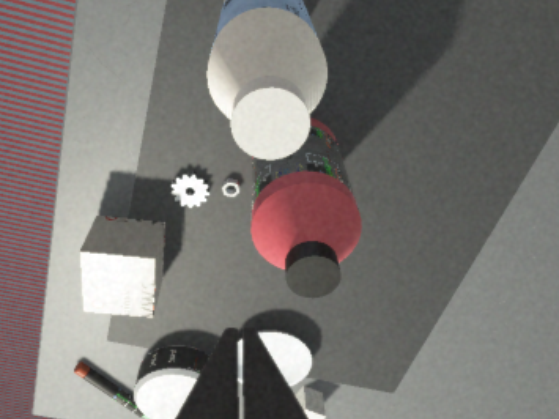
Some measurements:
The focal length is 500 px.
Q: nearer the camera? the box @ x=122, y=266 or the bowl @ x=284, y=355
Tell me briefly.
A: The closer one is the box.
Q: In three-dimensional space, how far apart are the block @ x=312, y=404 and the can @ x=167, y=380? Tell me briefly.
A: Around 15.5 cm, point to point.
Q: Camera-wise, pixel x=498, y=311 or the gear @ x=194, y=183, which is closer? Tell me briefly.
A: Should be the gear @ x=194, y=183.
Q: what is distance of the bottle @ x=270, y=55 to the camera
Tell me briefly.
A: Approximately 20.2 cm.
